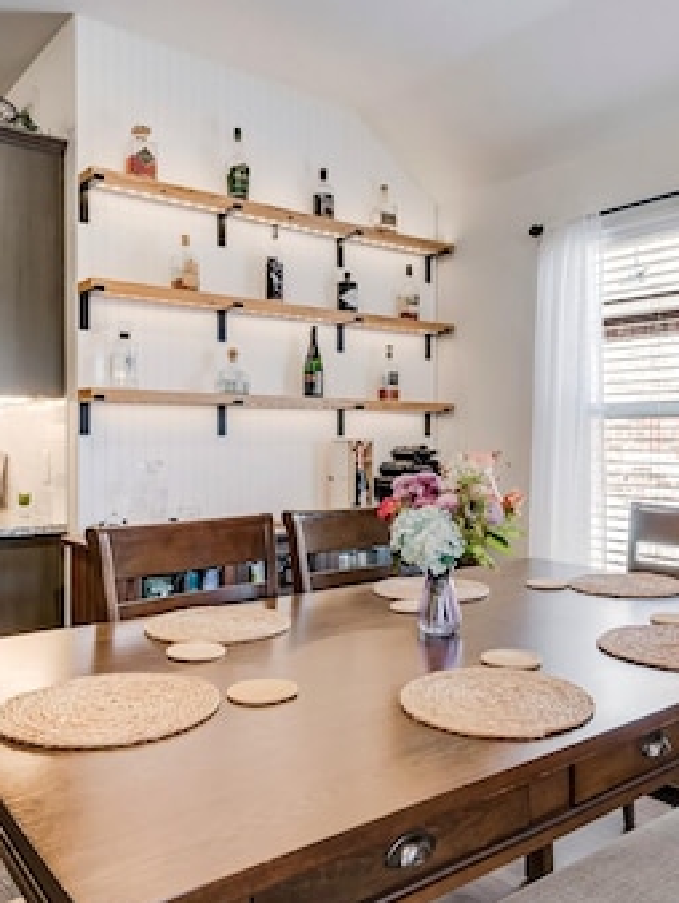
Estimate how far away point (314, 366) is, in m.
3.582
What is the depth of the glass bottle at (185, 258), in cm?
315.1
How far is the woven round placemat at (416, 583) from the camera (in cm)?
202.3
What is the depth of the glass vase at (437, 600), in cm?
159.8
